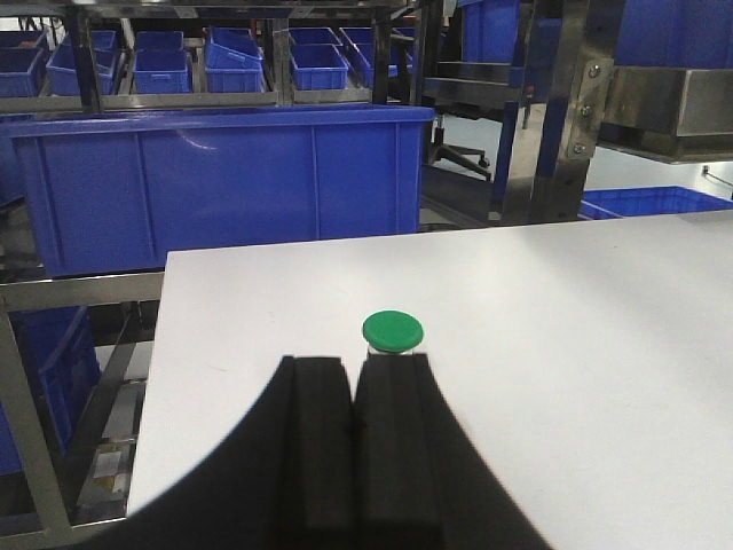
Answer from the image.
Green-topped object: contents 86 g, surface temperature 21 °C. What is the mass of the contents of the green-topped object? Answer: The contents of the green-topped object have a mass of 86 g.
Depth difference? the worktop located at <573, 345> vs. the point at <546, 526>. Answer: 14.8 cm
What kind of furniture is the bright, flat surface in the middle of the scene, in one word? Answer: Table
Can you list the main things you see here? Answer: White table, green-topped object, blue bins, metal racks, dark gripper
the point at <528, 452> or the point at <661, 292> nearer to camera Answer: the point at <528, 452>
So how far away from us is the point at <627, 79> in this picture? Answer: 68.5 cm
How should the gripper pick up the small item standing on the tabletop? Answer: Grip it gently by its sides
